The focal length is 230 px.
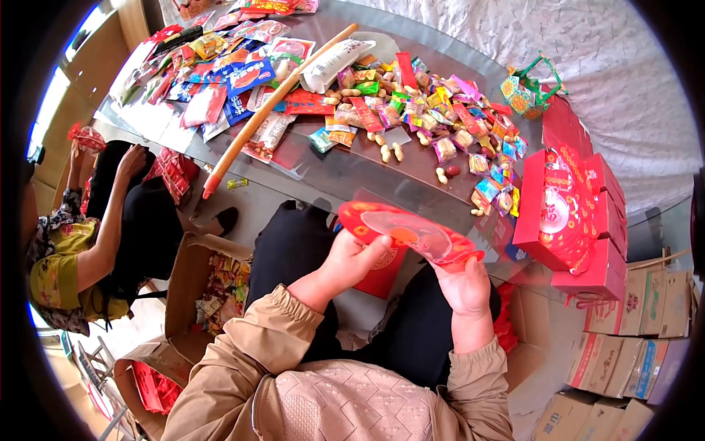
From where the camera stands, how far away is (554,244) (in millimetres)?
405

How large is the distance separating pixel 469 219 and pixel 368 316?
2.041 ft

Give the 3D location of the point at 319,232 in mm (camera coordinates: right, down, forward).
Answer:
(-78, 13, 380)

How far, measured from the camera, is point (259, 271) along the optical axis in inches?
13.96

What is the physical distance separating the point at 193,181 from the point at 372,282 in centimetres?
82.6

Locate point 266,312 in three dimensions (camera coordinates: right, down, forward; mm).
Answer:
(-144, 128, 291)

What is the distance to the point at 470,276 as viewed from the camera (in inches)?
10.46

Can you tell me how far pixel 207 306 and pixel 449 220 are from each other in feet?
3.558

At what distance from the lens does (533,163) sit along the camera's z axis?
18.64 inches

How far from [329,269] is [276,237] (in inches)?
4.27

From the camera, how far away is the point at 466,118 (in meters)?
0.468

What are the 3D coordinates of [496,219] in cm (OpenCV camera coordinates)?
(66.1, -2.5, 101.1)

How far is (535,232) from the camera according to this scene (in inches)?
15.62

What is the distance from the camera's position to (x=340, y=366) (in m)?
0.314

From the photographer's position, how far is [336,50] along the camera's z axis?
0.405m

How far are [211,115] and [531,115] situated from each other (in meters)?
0.946

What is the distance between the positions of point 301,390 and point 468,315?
0.880ft

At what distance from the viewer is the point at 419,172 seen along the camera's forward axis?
45.7cm
